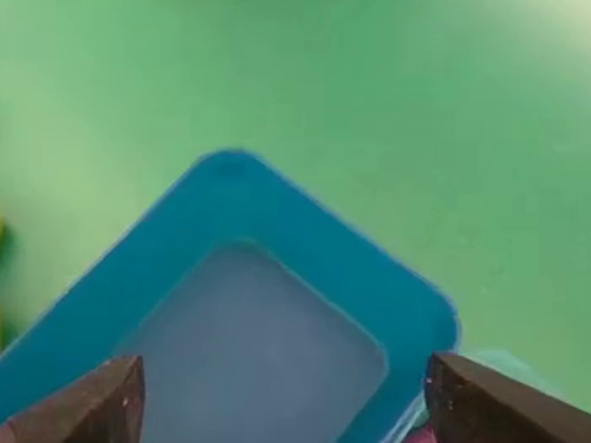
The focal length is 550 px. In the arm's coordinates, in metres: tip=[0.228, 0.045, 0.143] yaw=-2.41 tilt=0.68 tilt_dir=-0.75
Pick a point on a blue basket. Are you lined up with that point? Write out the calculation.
Blue basket: at (244, 366)
Going straight down, the gripper lands at: (288, 423)
Error right in the image ≈ -0.021 m
Error up in the image ≈ 0.027 m
Image right, in the arm's axes = (cos(yaw), sin(yaw)) = (cos(-2.41), sin(-2.41)) = (-0.744, -0.668)
Image up, in the arm's axes = (-sin(yaw), cos(yaw)) = (0.668, -0.744)
Move = error right * image right + error up * image up = -0.021 * (-0.744, -0.668) + 0.027 * (0.668, -0.744) = (0.034, -0.006) m
Goal = tip + move = (0.228, 0.045) + (0.034, -0.006) = (0.262, 0.039) m
Distance to move = sqrt(0.034^2 + (-0.006)^2) = 0.035 m
Lined up (within 0.02 m)? 0.035 >= 0.02, so no
